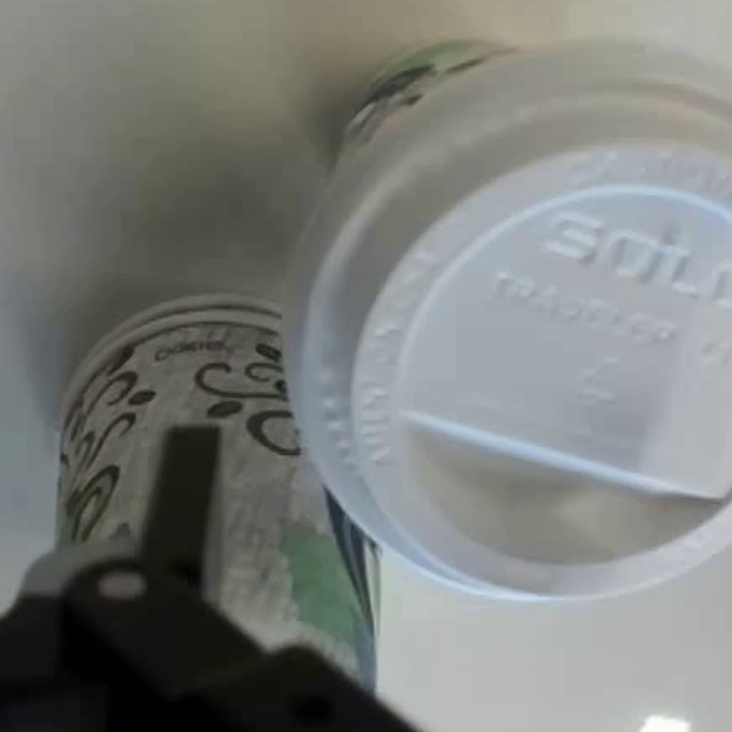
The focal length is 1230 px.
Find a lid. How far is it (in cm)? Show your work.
Location: (569, 323)
Edges: (567, 46), (567, 598)
Span in the image = 598 − 46 = 552 px
Real span ≈ 8.7 cm
Distance = focal length × real span ÷ span in the image = 1230 × 8.7 ÷ 552 = 19.4 cm
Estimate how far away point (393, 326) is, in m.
0.176
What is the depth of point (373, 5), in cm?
28.7
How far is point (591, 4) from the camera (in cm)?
28.7
